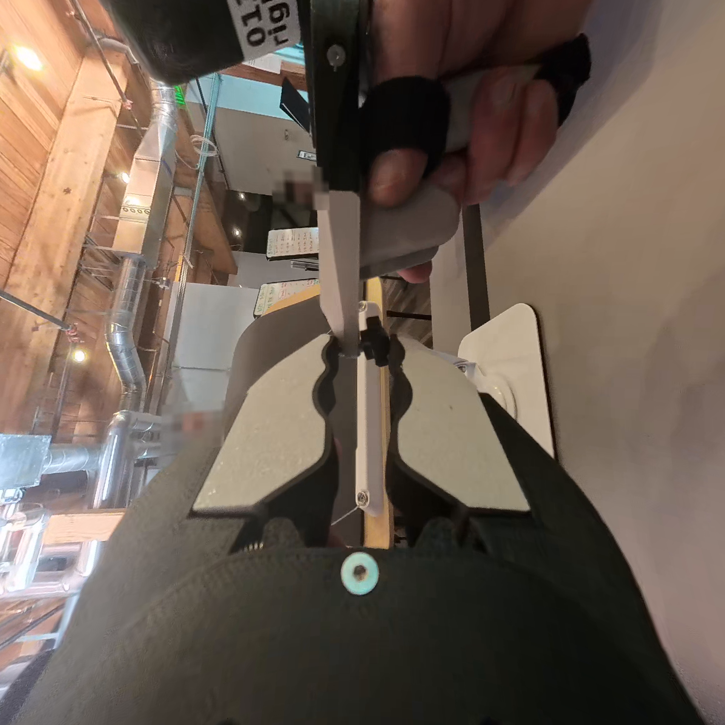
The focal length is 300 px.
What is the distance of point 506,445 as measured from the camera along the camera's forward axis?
7.6 cm

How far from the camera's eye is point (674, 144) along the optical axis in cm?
20.0

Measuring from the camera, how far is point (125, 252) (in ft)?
9.660

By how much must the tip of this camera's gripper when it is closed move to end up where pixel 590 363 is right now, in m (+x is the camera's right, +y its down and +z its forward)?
(0.189, 0.011, 0.110)

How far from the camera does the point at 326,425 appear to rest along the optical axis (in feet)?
0.267

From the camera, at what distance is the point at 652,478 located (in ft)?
0.669

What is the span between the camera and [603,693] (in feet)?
0.125

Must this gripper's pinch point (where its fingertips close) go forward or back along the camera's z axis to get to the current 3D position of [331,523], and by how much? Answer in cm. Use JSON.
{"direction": "forward", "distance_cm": 14.7}

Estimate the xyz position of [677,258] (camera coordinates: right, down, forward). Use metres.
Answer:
(0.203, -0.067, 0.196)

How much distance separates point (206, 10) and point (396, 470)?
194 mm

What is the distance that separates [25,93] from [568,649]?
4.502 meters

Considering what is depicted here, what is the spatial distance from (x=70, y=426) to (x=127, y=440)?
1.190 metres

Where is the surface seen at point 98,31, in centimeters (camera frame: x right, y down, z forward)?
(-275.0, -344.1, 316.6)

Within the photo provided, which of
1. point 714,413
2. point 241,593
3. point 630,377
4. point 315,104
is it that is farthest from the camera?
point 630,377

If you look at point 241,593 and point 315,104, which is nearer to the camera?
point 241,593

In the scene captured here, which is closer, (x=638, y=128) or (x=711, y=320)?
(x=711, y=320)

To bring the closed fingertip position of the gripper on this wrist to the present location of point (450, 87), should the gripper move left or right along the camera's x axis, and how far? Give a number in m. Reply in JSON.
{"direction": "right", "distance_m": 0.037}

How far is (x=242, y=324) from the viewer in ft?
15.400

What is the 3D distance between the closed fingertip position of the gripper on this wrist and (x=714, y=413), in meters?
0.208

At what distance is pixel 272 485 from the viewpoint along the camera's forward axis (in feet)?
0.217

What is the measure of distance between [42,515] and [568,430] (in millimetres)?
2900

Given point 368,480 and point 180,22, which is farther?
point 368,480

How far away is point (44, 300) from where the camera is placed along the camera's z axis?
252.0 cm

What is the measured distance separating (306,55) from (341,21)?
0.086ft

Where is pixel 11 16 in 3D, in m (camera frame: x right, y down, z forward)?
(-2.808, -2.771, 2.433)

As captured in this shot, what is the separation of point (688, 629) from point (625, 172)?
307 millimetres

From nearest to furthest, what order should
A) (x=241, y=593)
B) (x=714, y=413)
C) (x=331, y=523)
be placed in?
(x=241, y=593) → (x=714, y=413) → (x=331, y=523)
